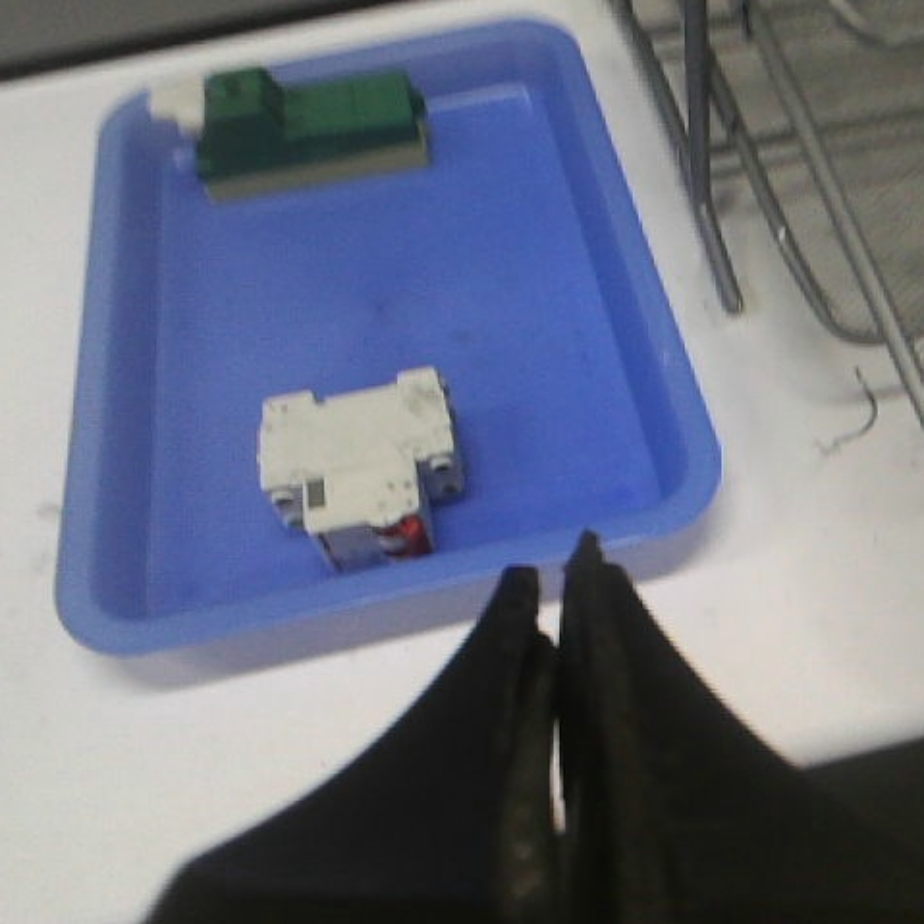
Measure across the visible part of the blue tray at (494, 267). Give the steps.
Actual span ≈ 25.5 cm
Opposite edges: (77, 389), (650, 262)
Span in the image = √((650 − 77)² + (389 − 262)²) = 587 px
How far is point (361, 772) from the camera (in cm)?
7.3
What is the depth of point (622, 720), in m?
0.08
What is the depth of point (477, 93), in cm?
54.2
